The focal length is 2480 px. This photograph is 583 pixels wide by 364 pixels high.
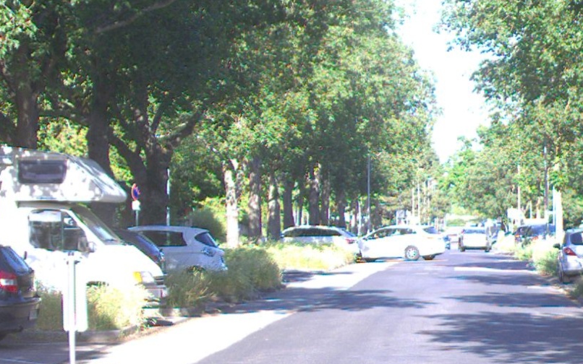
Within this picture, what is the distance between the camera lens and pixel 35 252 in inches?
1267

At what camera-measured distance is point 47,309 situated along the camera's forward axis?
105 ft

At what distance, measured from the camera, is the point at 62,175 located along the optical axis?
40011mm

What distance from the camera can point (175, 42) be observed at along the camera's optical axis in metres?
48.7

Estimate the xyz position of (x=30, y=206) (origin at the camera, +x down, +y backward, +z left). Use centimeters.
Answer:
(37, -3814, 397)

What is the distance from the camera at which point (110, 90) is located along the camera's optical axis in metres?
53.4

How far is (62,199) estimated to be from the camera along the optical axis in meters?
38.4

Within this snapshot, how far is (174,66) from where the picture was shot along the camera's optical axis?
167 feet

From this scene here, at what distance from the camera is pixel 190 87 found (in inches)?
2198

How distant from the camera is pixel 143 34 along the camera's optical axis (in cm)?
4762
